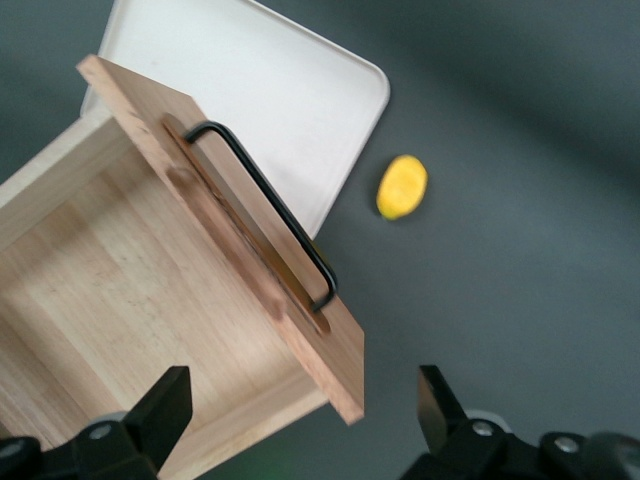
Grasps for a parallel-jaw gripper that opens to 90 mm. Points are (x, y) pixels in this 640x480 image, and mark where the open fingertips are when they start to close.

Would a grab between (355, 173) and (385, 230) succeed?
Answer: No

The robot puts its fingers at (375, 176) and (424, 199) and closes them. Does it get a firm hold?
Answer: Yes

